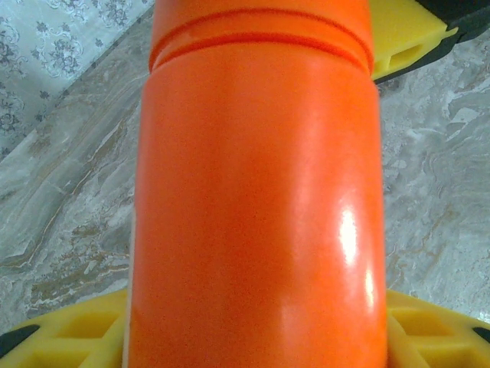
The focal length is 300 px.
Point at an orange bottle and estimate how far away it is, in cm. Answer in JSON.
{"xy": [259, 258], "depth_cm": 5.0}
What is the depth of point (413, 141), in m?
0.348
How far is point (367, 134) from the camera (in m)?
0.061
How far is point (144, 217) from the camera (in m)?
0.057
